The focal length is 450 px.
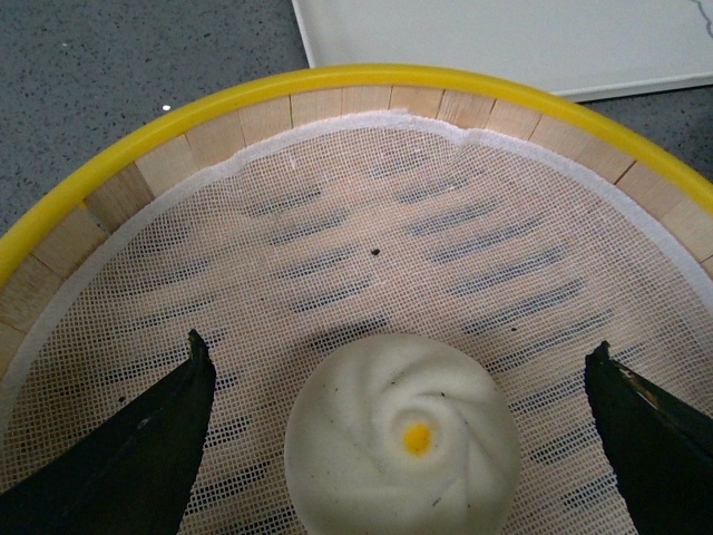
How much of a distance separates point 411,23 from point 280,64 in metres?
0.09

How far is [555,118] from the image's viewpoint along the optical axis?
14.4 cm

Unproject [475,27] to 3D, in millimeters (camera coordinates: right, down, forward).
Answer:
(71, -148, 265)

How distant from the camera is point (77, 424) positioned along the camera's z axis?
117 mm

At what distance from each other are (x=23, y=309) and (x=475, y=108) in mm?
145

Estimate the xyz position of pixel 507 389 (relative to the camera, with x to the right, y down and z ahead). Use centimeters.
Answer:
(4.5, 3.4, 13.2)

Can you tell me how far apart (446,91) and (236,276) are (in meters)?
0.09

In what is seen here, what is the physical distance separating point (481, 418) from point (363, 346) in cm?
3.2

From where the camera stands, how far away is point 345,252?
15.1cm

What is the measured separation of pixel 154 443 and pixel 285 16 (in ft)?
0.84

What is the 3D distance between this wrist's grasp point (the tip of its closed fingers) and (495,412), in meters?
0.03

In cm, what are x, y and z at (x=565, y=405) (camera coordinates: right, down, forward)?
(6.2, 3.9, 13.0)

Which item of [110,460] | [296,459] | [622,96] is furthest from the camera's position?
[622,96]

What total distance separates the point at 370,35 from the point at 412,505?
0.25 metres

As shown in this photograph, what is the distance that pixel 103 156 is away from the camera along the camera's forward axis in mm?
120

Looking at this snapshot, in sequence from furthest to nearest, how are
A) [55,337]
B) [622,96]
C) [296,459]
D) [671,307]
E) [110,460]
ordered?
[622,96], [671,307], [55,337], [296,459], [110,460]

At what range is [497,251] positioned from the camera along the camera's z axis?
0.16 m

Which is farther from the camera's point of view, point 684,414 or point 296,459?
point 296,459

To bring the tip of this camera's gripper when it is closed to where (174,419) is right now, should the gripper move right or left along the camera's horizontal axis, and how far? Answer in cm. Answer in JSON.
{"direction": "left", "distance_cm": 4.1}

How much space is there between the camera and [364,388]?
9.9 cm

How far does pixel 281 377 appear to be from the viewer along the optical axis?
130 mm

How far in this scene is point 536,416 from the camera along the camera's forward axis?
12.8cm

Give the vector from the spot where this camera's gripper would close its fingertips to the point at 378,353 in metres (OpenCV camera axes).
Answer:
(-0.004, -0.003, 0.003)

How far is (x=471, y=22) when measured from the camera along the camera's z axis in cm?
26.7

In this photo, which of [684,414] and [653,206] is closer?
[684,414]

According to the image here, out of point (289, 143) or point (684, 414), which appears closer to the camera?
point (684, 414)

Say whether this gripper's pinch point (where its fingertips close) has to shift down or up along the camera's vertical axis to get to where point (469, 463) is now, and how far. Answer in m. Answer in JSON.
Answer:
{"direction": "down", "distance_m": 0.018}
